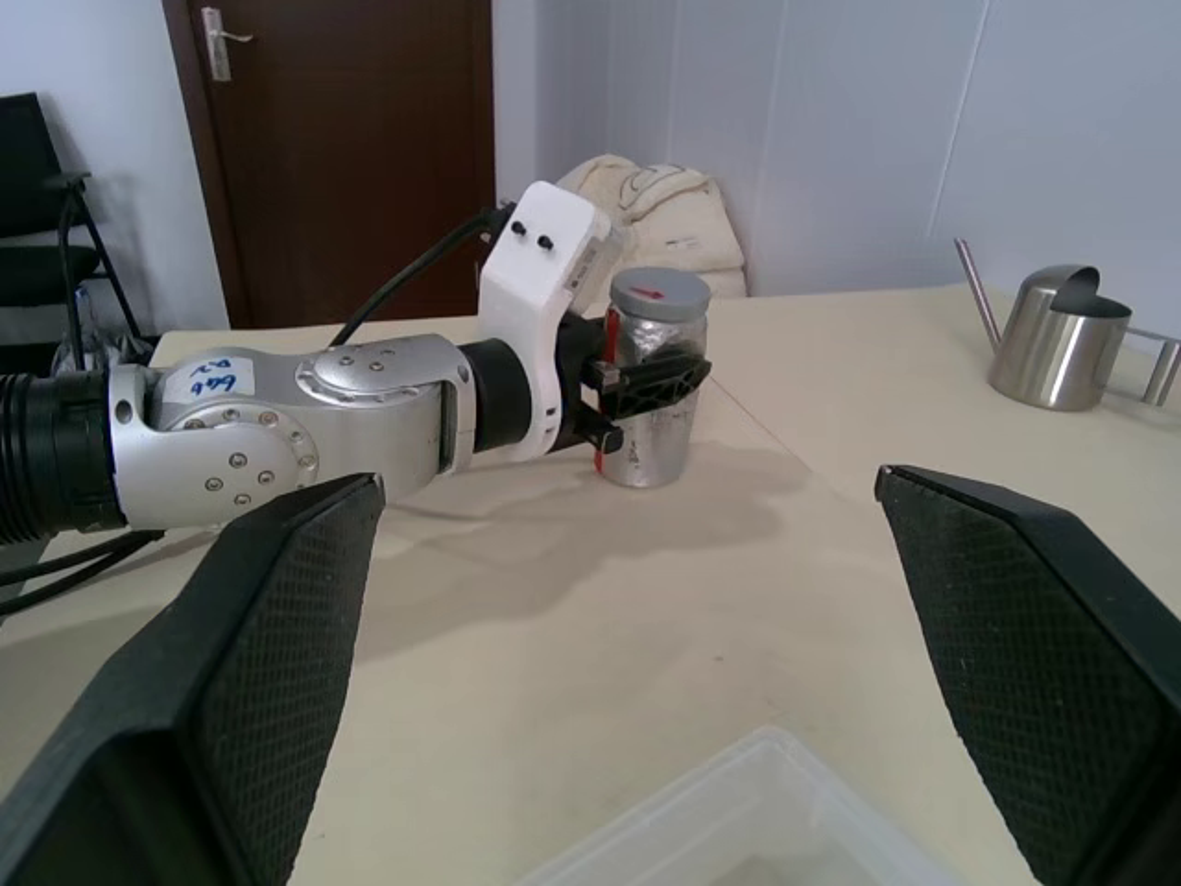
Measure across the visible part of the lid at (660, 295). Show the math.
True size ≈ 5.2 cm
Endpoints: (611, 295), (709, 295)
Size in pixels = 709 − 611 = 98 px
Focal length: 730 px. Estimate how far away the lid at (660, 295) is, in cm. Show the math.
Distance from the camera = focal length × true size ÷ size in pixels = 730 × 5.2 ÷ 98 = 38.7 cm
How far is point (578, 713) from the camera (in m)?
0.270
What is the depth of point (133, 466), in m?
0.236
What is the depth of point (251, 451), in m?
0.246
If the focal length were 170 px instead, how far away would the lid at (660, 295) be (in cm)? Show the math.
Distance from the camera = focal length × true size ÷ size in pixels = 170 × 5.2 ÷ 98 = 9.0 cm
